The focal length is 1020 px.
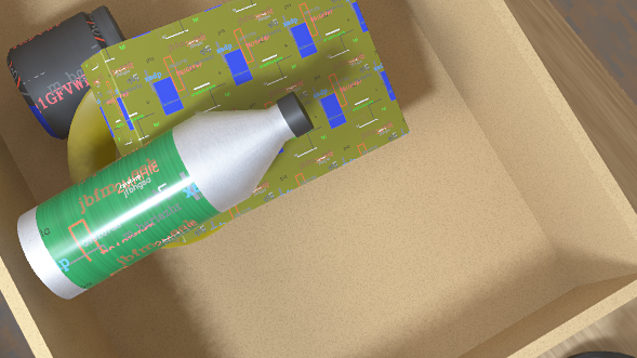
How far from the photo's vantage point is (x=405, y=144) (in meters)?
0.93

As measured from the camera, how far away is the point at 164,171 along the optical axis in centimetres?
68.8

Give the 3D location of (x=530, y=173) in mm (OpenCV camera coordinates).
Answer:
(179, -5, 854)

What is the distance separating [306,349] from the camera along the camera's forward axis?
898 mm

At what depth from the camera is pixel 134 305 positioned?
90.5 cm

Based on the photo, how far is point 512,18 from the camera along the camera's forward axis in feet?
2.36

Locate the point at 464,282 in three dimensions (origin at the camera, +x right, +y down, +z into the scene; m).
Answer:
(0.130, 0.093, 0.907)

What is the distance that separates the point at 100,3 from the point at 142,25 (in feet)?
0.15

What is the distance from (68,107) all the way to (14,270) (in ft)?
0.63

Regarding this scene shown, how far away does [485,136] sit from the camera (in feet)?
3.04

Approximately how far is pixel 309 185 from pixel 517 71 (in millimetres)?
249

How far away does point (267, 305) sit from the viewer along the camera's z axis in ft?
2.97

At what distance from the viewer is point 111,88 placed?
738 millimetres

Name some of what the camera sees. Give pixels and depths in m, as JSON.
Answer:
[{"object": "bottle", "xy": [155, 194], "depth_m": 0.688}, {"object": "box", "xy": [254, 70], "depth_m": 0.775}, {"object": "jar", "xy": [58, 66], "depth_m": 0.848}]

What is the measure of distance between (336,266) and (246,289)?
83 millimetres
